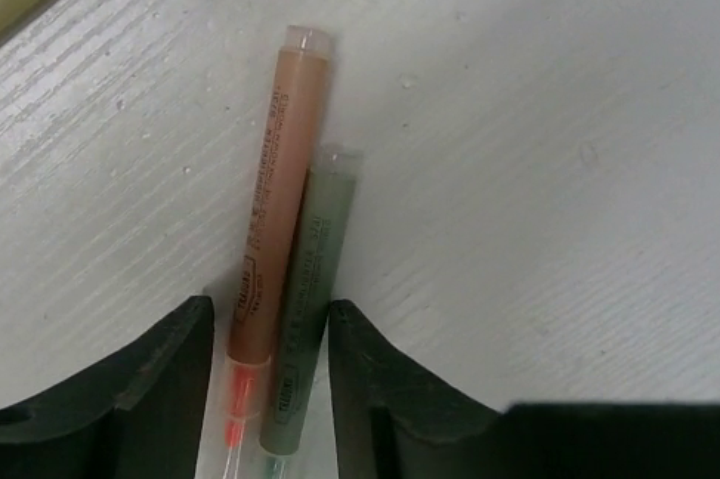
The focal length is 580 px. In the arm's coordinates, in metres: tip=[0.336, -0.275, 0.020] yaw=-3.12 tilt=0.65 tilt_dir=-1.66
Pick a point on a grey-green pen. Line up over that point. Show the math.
Grey-green pen: pixel (333, 173)
Where the gripper would land: (268, 308)
Error right in the image ≈ 0.015 m
Error up in the image ≈ 0.035 m
Image right, in the arm's axes = (cos(yaw), sin(yaw)) = (cos(-3.12), sin(-3.12)) = (-1.000, -0.022)
Image up, in the arm's axes = (-sin(yaw), cos(yaw)) = (0.022, -1.000)
Move = error right × image right + error up × image up = 0.015 × (-1.000, -0.022) + 0.035 × (0.022, -1.000) = (-0.014, -0.035) m
Target = tip + move = (0.336, -0.275) + (-0.014, -0.035) = (0.322, -0.310) m
Length of the move = √((-0.014)² + (-0.035)²) = 0.038 m
Lined up before the move (within 0.02 m)? 0.038 ≥ 0.02, so no
